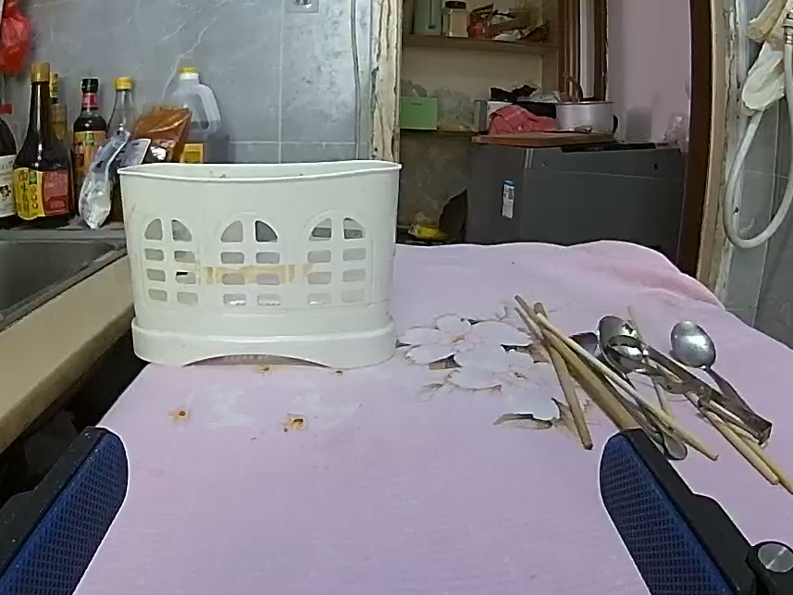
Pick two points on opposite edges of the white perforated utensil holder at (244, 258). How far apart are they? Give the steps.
Actual size ≈ 17.1 cm
Opposite edges: (130, 268), (391, 263)
Size in the image = sqrt((391 - 130)^2 + (268 - 263)^2) = 261 px
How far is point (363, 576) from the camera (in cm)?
17.7
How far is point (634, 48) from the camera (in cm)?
162.3
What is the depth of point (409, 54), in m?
2.15
